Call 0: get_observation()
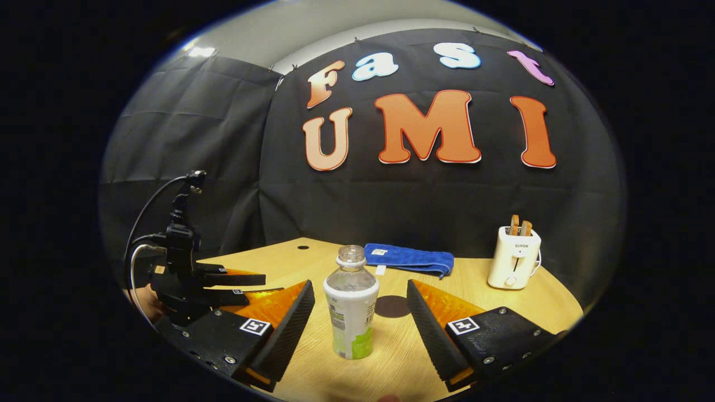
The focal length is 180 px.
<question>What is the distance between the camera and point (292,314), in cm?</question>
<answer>9.0</answer>
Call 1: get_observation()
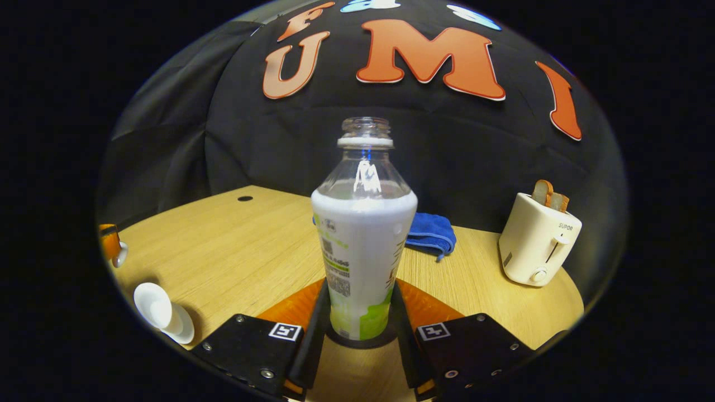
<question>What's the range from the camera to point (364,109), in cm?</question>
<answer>37.1</answer>
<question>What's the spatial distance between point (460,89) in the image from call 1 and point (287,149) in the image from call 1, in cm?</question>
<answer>49.2</answer>
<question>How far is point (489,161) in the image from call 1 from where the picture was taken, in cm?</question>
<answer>31.3</answer>
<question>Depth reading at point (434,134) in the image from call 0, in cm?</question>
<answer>51.6</answer>
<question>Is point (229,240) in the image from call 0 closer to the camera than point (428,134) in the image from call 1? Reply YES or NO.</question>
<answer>NO</answer>
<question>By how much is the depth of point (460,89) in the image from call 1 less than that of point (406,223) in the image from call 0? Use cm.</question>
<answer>35.0</answer>
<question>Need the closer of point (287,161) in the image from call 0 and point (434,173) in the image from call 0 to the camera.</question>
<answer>point (434,173) in the image from call 0</answer>
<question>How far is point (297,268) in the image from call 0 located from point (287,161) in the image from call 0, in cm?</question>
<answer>62.1</answer>
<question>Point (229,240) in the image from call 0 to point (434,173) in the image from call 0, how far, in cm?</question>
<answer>111.9</answer>
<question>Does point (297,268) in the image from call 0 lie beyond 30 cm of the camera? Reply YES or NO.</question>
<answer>YES</answer>
